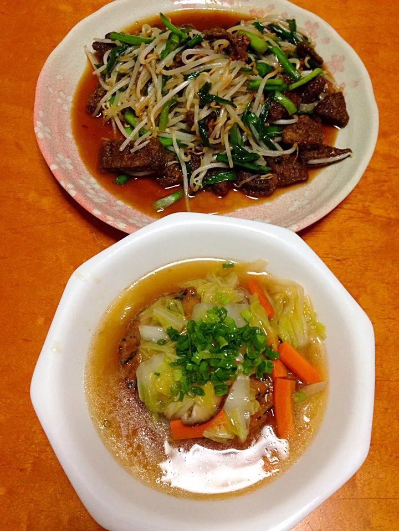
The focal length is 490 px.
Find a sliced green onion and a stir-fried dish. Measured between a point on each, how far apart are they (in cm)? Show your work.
Sliced green onion: at (243, 164), depth ~ 36.4 cm
Stir-fried dish: at (214, 106), depth ~ 35.4 cm
Difference in the image plane ~ 4.5 cm
Depth difference = 36.4 - 35.4 = 1.0 cm
Distance = sqrt(difference in the image plane**2 + depth difference**2) = sqrt(4.5**2 + 1.0**2) = 4.6 cm
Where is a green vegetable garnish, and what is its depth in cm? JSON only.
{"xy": [217, 353], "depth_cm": 24.7}
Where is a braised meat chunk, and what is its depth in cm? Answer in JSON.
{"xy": [133, 159], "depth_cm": 35.7}
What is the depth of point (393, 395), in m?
0.311
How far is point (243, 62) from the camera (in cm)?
35.6
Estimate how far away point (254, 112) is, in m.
0.363
